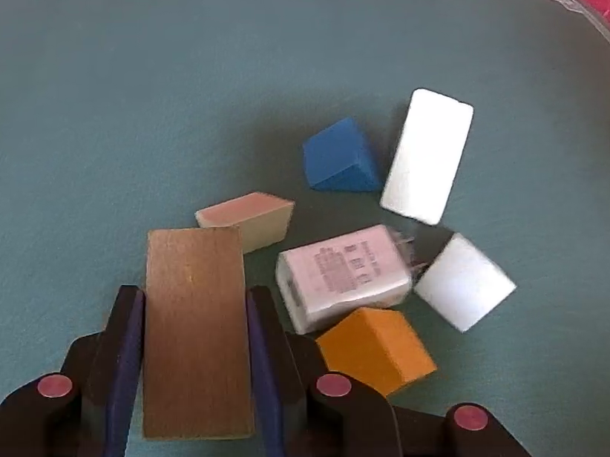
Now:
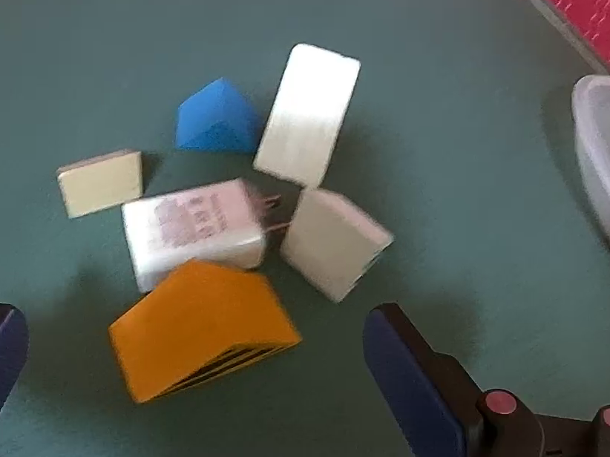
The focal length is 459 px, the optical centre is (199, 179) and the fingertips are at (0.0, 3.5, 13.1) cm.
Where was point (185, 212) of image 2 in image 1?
[342, 260]
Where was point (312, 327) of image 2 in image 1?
[442, 356]
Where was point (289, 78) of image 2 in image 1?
[411, 121]
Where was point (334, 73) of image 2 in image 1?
[452, 118]
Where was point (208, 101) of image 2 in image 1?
[337, 143]
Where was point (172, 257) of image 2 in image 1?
[338, 303]
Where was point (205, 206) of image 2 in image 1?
[359, 253]
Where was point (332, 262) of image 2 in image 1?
[464, 300]
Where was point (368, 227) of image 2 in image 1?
[499, 267]
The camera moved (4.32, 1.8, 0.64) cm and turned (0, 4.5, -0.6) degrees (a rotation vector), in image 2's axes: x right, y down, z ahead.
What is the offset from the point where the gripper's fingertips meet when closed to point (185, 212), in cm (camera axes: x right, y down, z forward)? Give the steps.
In image 1: (342, 260)
Lens distortion: small
Corrected for the turn = (342, 260) rotated by (0, -4.5, 0.6) degrees = (302, 260)
Shift in x = 302 − 185 = 117 px
Pixels from centre = 302 − 199 = 103 px
Depth = (focal length × move right − pixels from centre × move ahead) ÷ shift = (459 × 4.32 − 103 × 0.64) ÷ 117 = (1982.88 − 65.92) ÷ 117 = 1916.96 ÷ 117 = 16.4 cm
Right of the camera = (x − centre x) × depth ÷ focal length = (185 − 199) × 16.4 ÷ 459 = -0.5 cm
Down from the camera = (y − centre y) × depth ÷ focal length = (212 − 179) × 16.4 ÷ 459 = 1.2 cm
Offset = (right, down, depth) − fingertips = (-0.5, 1.2, 16.4) − (0.0, 3.5, 13.1) = (-0.5, -2.3, 3.3) cm
Is that point where the fingertips would close? no
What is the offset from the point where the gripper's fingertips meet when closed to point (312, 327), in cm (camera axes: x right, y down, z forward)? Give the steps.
In image 1: (442, 356)
Lens distortion: too large to triangulate
Depth ≈ 15.1 cm
Right of the camera ≈ 3.9 cm
Down from the camera ≈ 5.2 cm
Offset = (right, down, depth) − fingertips = (3.9, 5.2, 15.1) − (0.0, 3.5, 13.1) = (3.9, 1.7, 2.0) cm
Is that point where the fingertips would close? no
